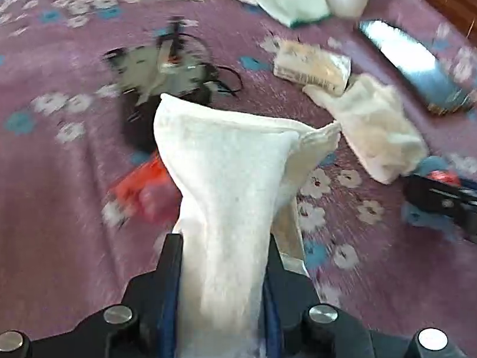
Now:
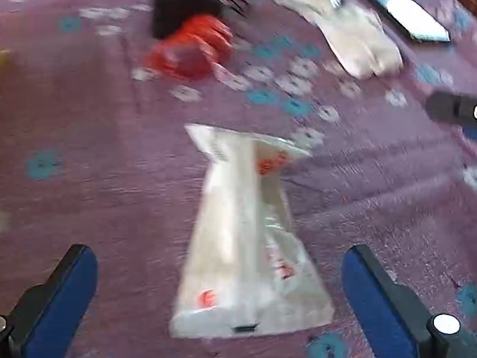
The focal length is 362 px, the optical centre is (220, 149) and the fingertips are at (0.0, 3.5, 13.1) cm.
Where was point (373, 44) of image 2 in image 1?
[399, 139]
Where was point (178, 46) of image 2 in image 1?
[155, 182]
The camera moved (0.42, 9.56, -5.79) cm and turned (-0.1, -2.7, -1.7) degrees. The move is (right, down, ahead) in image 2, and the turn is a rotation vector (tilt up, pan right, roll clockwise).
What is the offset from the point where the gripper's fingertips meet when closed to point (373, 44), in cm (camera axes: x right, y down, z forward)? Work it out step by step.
In image 1: (399, 139)
Lens distortion: too large to triangulate
Depth: about 29.4 cm
Right of the camera: about 13.7 cm
Down from the camera: about -9.4 cm
From the fingertips = (right, down, depth) - fingertips = (13.7, -9.4, 29.4) - (0.0, 3.5, 13.1) = (13.7, -12.9, 16.3) cm
Between the fingers? no
